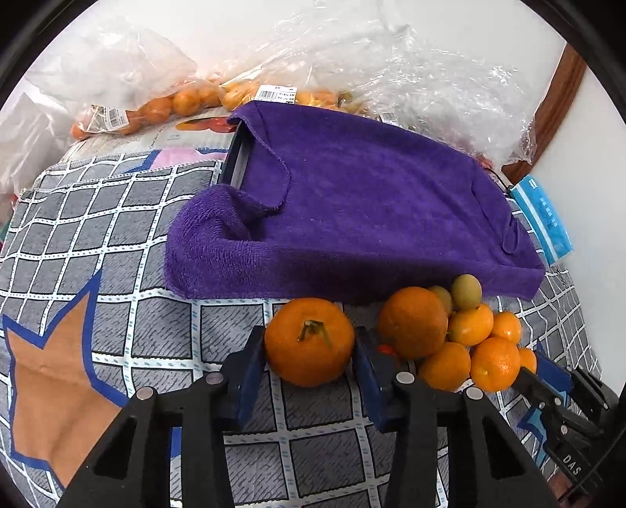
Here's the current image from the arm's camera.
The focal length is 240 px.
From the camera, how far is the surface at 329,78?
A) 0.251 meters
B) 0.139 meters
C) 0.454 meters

A) 0.251 meters

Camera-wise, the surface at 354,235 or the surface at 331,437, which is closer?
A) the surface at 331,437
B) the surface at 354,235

A) the surface at 331,437

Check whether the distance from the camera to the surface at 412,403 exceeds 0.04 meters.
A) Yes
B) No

A) Yes

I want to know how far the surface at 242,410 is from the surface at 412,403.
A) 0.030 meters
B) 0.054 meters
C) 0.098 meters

B) 0.054 meters

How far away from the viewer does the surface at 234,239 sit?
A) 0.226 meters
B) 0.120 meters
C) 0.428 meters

B) 0.120 meters

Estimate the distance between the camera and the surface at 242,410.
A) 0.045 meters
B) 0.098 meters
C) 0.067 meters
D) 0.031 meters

C) 0.067 meters

